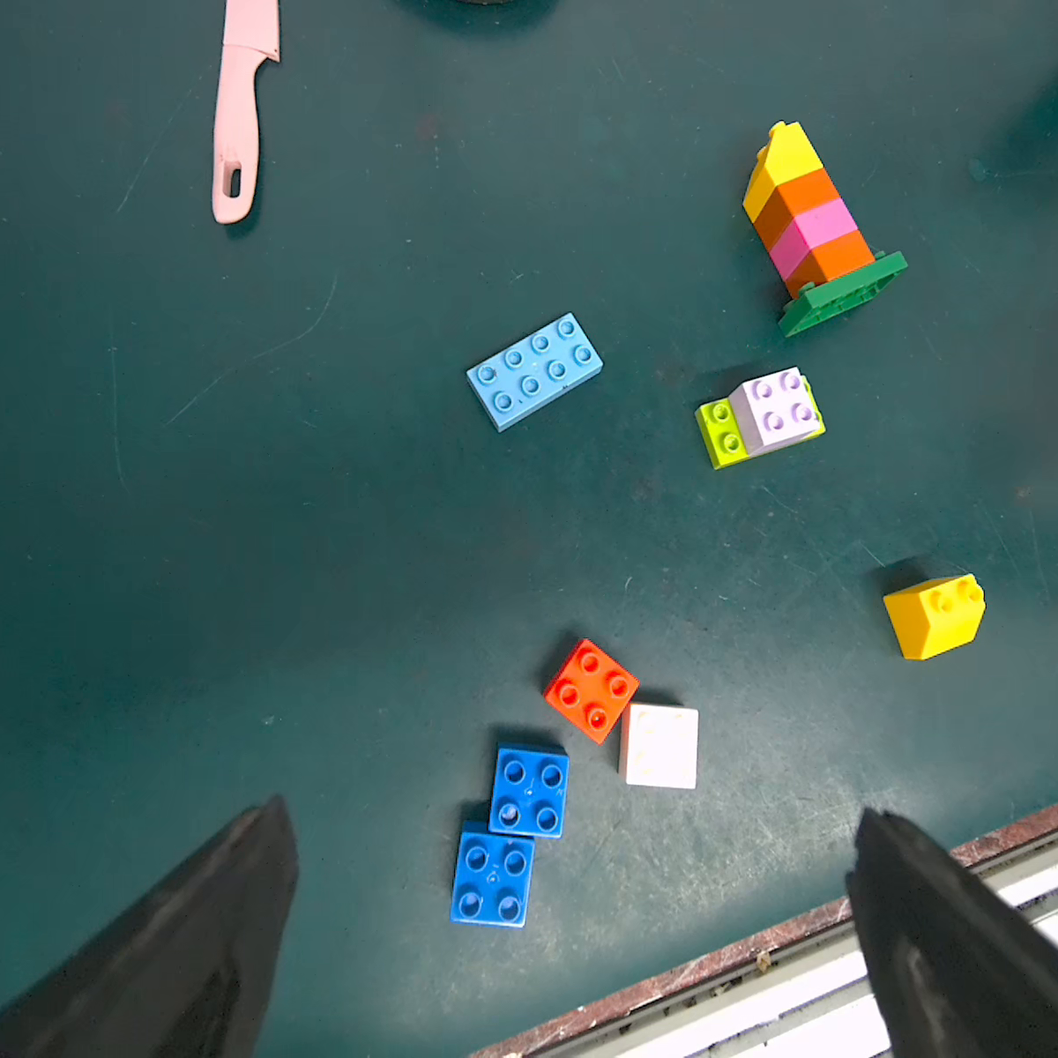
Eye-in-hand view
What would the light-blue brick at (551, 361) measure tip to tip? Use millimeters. 62
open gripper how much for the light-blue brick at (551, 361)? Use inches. 1.3
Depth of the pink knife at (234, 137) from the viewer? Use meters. 0.308
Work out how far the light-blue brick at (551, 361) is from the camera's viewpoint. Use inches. 11.8
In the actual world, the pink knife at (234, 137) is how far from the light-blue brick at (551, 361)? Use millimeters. 200
